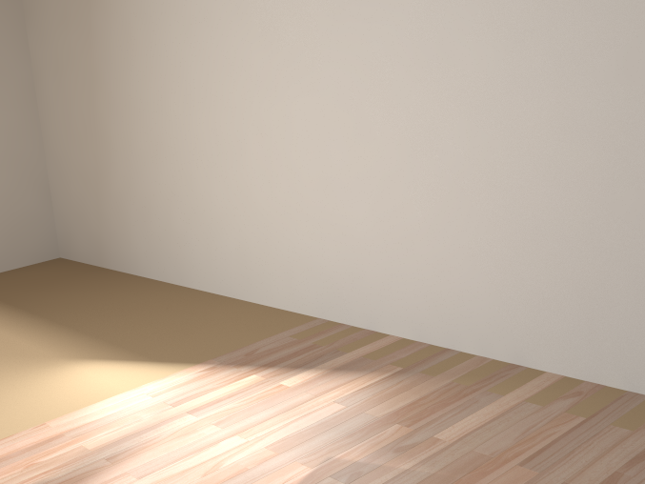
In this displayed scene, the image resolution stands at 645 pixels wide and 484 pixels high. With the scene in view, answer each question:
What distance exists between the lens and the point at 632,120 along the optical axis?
116 inches

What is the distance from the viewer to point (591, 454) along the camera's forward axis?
9.15 ft

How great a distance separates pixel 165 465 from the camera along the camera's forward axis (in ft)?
9.92

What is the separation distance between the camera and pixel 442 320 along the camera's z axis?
383 centimetres

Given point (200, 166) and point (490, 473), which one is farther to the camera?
point (200, 166)

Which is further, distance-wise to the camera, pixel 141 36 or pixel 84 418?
pixel 141 36

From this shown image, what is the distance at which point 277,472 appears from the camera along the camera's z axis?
2.89m

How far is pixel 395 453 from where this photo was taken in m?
2.94

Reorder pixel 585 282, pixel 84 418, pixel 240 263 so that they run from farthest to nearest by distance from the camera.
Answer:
pixel 240 263 > pixel 84 418 > pixel 585 282

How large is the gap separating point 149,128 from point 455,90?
2.54 metres

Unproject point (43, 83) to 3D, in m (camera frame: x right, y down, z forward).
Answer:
(-2.19, -1.24, 6.42)

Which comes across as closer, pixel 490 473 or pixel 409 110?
pixel 490 473

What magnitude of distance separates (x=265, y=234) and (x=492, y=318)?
152 cm

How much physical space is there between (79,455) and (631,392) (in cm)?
204

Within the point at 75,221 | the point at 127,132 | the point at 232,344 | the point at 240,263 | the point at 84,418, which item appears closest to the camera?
the point at 84,418

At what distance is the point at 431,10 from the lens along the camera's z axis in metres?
3.46

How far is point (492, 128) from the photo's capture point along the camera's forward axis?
3.38 m

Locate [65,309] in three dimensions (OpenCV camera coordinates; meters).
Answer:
(-1.60, 0.41, 5.23)

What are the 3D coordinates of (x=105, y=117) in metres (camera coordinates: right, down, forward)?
(-1.53, -0.87, 5.78)

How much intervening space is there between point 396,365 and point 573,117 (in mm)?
1310

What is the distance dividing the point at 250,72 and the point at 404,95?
1113 millimetres

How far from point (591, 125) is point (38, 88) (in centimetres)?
479

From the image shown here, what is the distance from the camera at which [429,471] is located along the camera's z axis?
2796mm
